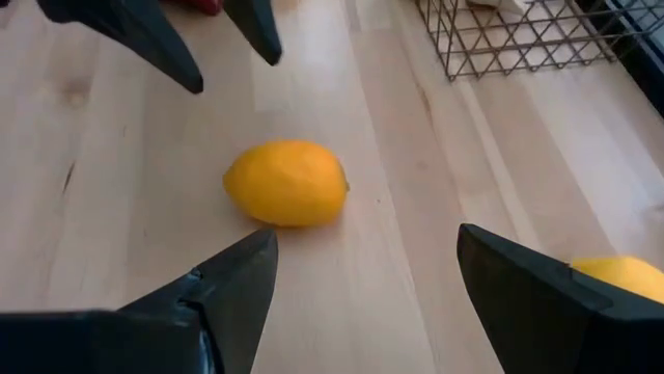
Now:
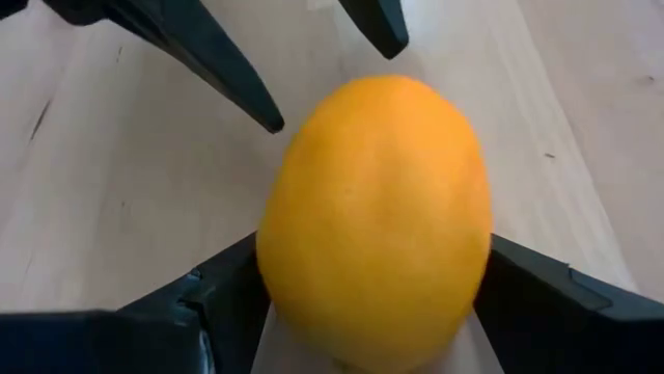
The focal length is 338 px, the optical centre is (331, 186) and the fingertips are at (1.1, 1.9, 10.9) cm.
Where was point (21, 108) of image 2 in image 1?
[50, 167]
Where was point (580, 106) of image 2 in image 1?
[393, 175]
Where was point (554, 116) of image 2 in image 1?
[381, 180]
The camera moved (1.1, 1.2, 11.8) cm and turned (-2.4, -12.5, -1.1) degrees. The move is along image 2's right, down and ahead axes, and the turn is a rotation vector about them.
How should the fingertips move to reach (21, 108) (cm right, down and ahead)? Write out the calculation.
Match in image 1: (50, 167)
Lens distortion: small
Without the rotation = (50, 167) rotated by (2.4, 12.5, 1.1) degrees = (157, 152)
Parallax in x = 157 - 21 = 136 px
Pixels from centre = 157 - 331 = -174 px
Depth = (focal length × move right - pixels from centre × move ahead) / parallax = (338 × 1.1 - (-174) × 11.8) / 136 = (371.8 - (-2053.2)) / 136 = 2425 / 136 = 17.8 cm
Right of the camera ≈ -16.5 cm
Down from the camera ≈ -4.1 cm
Offset = (right, down, depth) - fingertips = (-16.5, -4.1, 17.8) - (1.1, 1.9, 10.9) = (-17.6, -6.0, 6.9) cm
Would closing now pinch that exact spot? no
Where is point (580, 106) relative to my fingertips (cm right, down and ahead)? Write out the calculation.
Match in image 1: (393, 175)
Lens distortion: small
Without the rotation = (393, 175) rotated by (2.4, 12.5, 1.1) degrees = (474, 162)
Parallax in x = 474 - 580 = -106 px
Pixels from centre = 474 - 331 = 143 px
Depth = (focal length × move right - pixels from centre × move ahead) / parallax = (338 × 1.1 - 143 × 11.8) / (-106) = (371.8 - 1687.4) / (-106) = -1315.6 / (-106) = 12.4 cm
Right of the camera = (x - centre x) × depth / focal length = (580 - 331) × 12.4 / 338 = 9.1 cm
Down from the camera = (y - centre y) × depth / focal length = (106 - 186) × 12.4 / 338 = -2.9 cm
Offset = (right, down, depth) - fingertips = (9.1, -2.9, 12.4) - (1.1, 1.9, 10.9) = (8.0, -4.8, 1.5) cm
Would closing now pinch that exact spot? no
